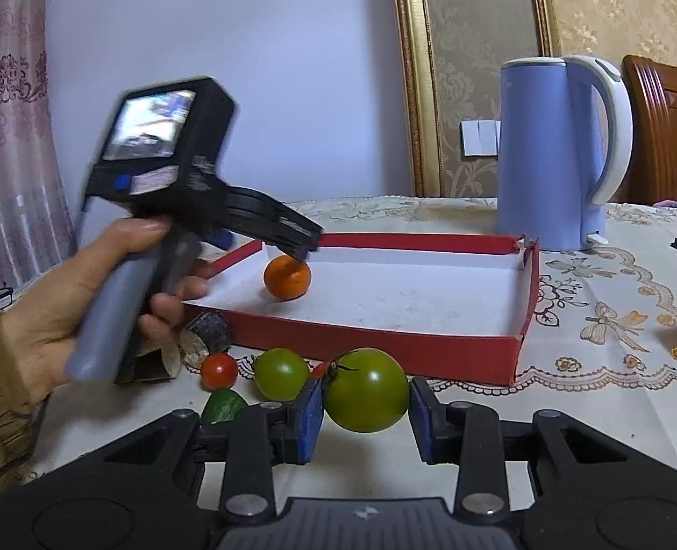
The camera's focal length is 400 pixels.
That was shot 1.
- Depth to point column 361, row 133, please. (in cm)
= 105.0
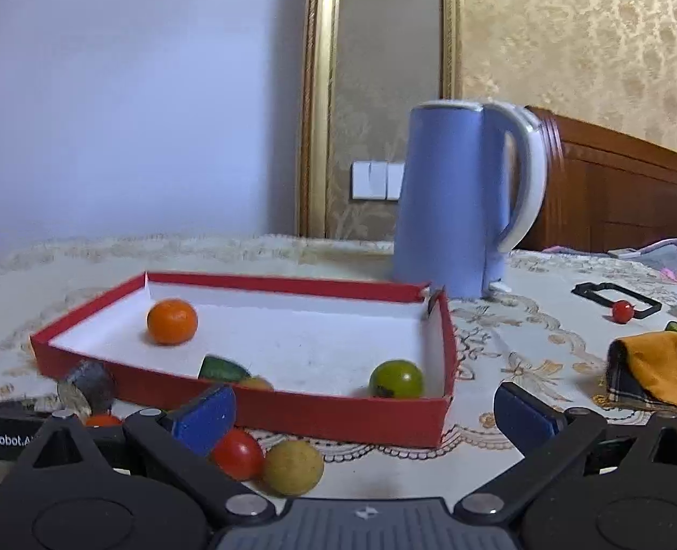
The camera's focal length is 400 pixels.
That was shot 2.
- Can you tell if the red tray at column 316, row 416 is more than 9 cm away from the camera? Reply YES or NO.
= YES
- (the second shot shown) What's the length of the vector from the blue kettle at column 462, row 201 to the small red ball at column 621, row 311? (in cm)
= 22.9
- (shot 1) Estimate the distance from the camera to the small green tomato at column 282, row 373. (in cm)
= 23.6
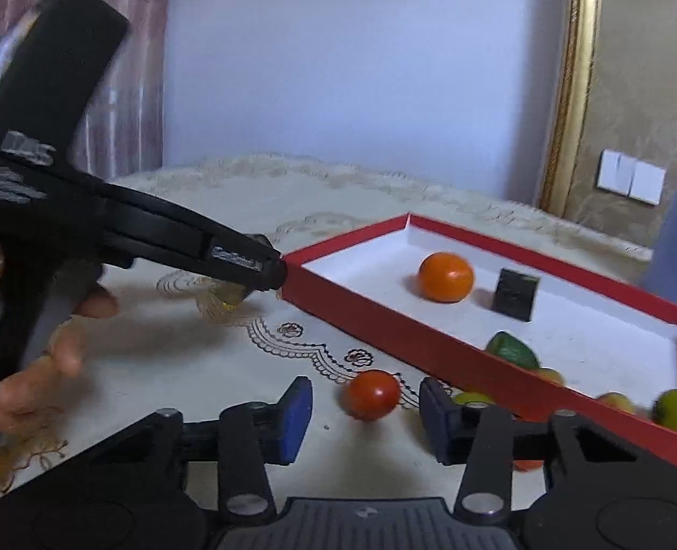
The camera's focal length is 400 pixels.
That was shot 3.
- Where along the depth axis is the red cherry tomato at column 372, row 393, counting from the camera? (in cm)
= 19.3
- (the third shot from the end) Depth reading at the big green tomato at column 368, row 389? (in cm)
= 12.9
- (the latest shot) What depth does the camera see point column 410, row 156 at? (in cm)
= 102.2
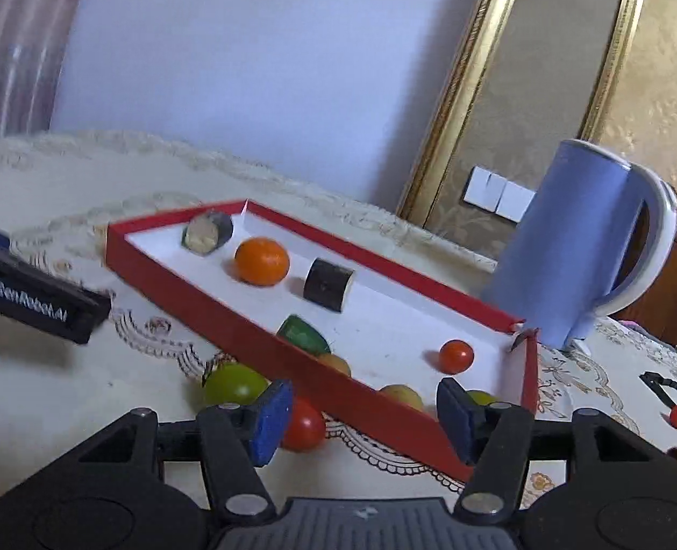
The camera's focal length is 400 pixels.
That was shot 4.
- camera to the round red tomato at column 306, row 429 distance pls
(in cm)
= 17.9
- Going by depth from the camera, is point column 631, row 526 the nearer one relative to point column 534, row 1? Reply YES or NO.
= YES
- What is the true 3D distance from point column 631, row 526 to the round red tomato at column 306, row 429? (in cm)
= 15.5
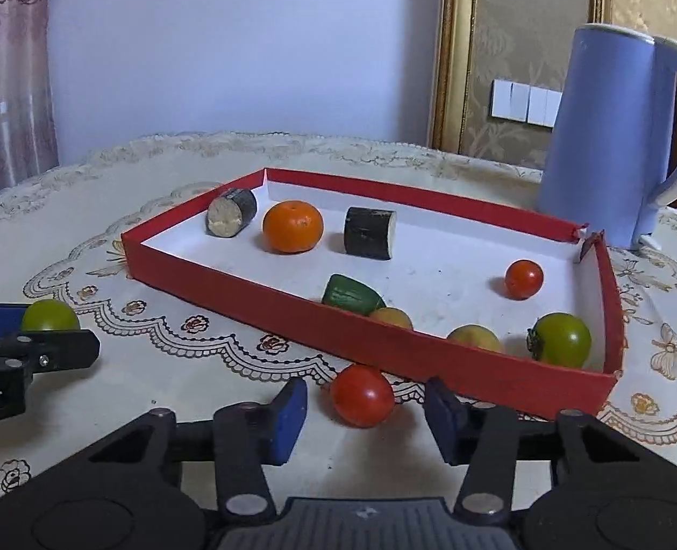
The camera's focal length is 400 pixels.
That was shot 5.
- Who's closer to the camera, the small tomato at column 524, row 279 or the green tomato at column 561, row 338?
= green tomato
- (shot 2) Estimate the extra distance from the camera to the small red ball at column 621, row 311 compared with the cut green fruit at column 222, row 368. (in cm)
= 12.8
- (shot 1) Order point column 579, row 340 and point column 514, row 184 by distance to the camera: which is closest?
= point column 579, row 340
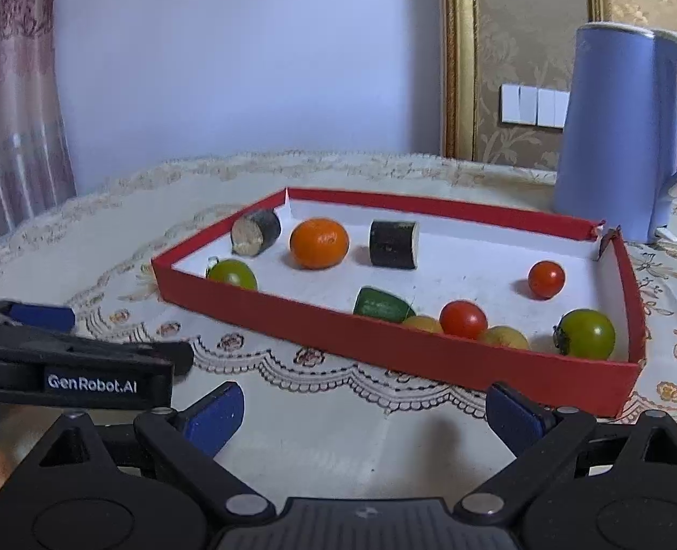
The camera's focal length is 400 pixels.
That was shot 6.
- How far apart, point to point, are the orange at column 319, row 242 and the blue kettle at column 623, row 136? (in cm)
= 31.5
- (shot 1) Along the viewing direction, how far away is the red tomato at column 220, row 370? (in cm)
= 26.0
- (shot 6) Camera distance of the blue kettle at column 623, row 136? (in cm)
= 30.7
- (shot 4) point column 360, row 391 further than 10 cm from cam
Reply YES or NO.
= YES
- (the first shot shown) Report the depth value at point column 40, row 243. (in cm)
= 115.9
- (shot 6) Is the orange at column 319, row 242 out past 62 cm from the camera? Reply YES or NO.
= NO
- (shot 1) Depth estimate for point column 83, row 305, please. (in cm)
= 18.4
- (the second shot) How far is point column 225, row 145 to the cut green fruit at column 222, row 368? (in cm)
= 87.8
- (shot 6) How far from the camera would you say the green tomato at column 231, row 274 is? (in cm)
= 25.6
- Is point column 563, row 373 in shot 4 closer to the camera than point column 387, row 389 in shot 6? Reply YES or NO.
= NO
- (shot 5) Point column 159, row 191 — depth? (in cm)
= 45.1
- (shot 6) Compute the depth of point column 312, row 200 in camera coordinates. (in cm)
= 40.8
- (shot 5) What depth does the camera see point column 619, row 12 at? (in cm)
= 66.0
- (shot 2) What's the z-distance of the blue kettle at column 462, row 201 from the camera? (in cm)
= 43.3
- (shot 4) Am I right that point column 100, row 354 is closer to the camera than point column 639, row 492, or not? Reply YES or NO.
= NO
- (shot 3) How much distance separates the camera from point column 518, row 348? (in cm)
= 21.7
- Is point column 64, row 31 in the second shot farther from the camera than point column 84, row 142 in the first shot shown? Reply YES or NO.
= NO
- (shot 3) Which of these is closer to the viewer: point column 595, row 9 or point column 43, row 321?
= point column 43, row 321
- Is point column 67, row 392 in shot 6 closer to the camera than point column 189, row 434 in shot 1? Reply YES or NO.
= NO
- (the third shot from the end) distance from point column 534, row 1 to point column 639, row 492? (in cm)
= 109.7
